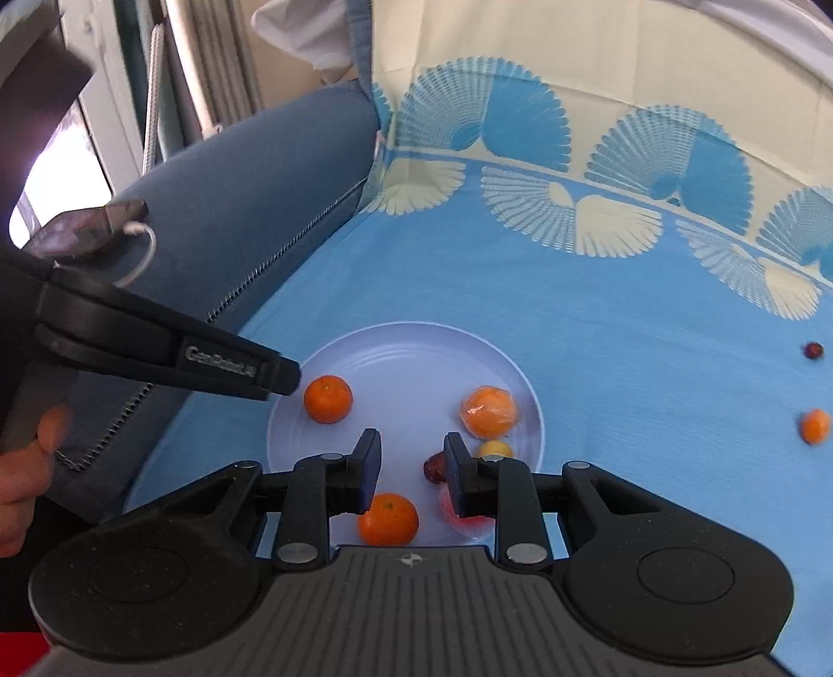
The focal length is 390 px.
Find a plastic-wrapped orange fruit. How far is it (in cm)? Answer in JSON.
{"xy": [490, 410], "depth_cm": 26.4}
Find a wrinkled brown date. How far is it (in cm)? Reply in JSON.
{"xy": [429, 464], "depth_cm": 25.8}
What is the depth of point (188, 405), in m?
0.30
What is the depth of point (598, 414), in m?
0.29
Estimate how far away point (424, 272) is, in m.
0.43
